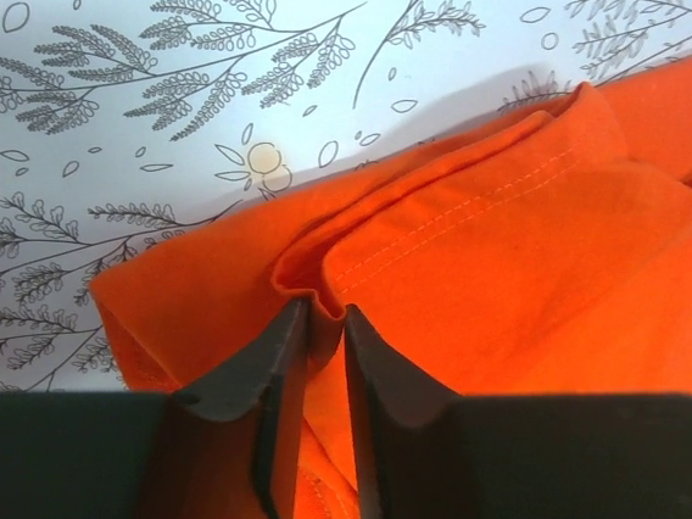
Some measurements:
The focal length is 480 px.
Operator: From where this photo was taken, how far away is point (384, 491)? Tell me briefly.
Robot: Around 6.0cm.
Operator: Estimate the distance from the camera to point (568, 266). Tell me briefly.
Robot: Roughly 18.4cm from the viewpoint.
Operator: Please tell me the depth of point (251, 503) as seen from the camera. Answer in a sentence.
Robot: That's 6.1cm.
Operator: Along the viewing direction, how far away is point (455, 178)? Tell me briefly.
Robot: Depth: 15.7cm.
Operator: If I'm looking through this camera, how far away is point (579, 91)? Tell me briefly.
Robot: Depth: 16.2cm.
